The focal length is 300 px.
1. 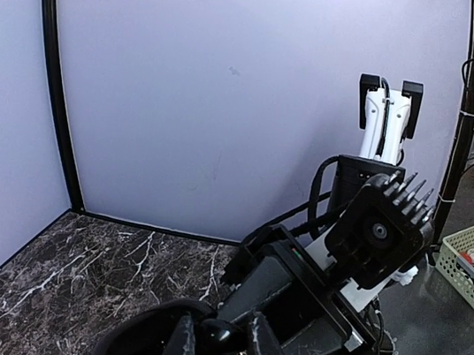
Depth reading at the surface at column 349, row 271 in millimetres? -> 132
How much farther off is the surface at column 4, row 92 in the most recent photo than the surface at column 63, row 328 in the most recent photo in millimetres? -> 105
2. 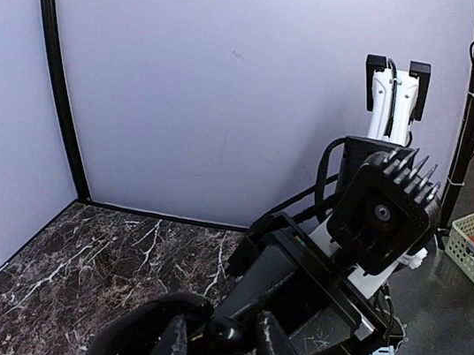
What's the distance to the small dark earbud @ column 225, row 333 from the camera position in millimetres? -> 95
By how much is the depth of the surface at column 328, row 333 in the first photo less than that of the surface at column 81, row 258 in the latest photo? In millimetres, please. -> 478
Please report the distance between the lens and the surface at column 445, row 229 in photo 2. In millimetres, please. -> 627
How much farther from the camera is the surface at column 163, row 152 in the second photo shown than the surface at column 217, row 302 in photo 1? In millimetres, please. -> 205
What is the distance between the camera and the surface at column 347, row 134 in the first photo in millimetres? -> 611
